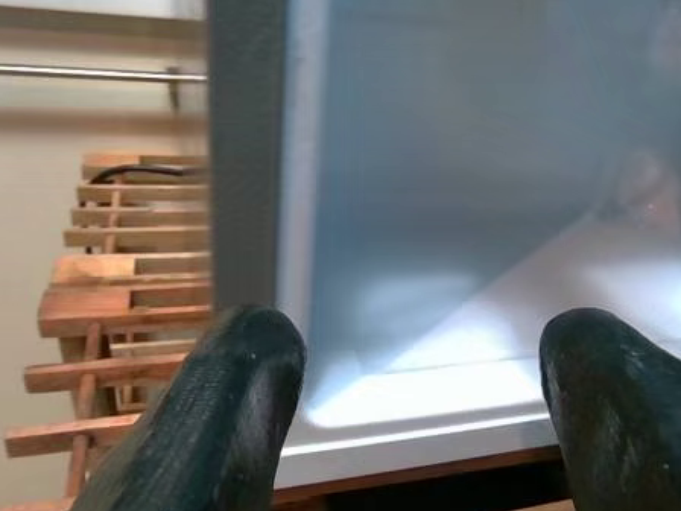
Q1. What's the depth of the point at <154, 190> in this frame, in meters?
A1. 0.540

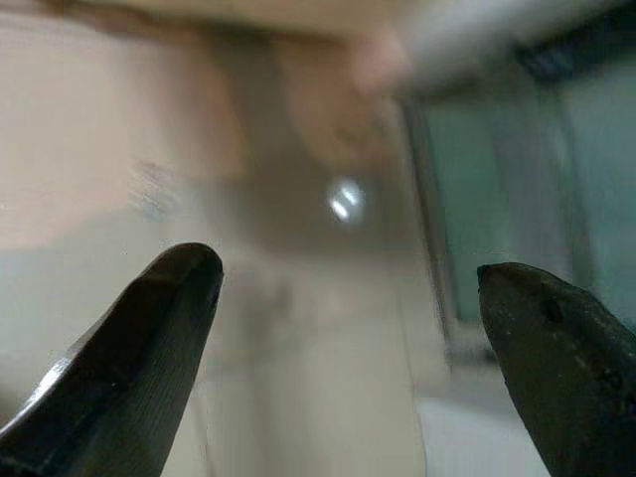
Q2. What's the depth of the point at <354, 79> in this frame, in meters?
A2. 0.912

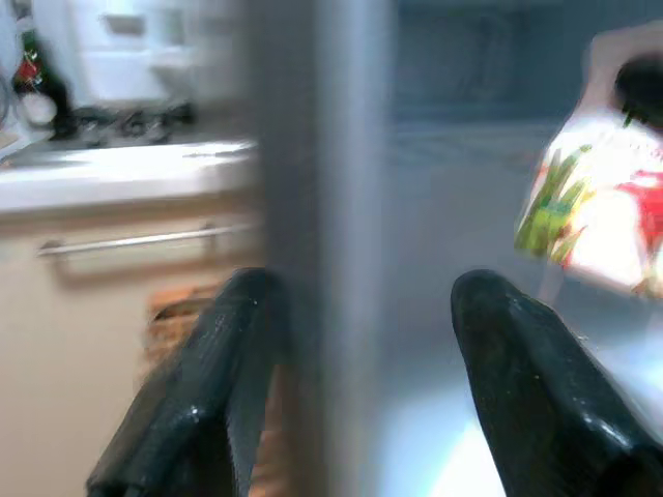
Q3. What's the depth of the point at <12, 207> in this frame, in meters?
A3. 0.446

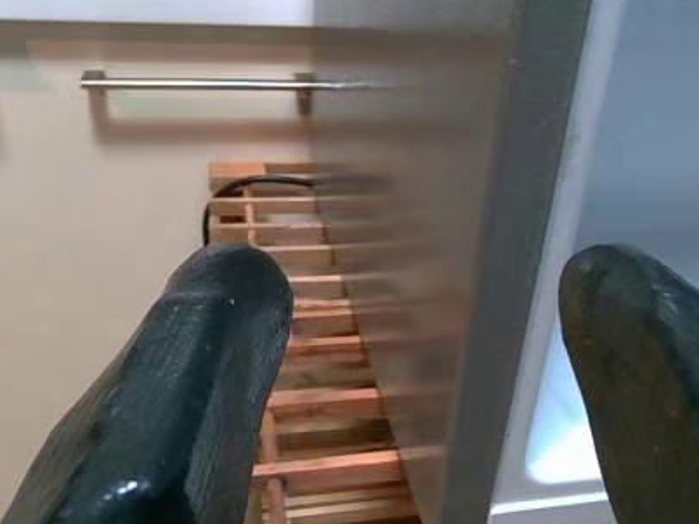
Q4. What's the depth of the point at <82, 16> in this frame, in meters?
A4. 0.544

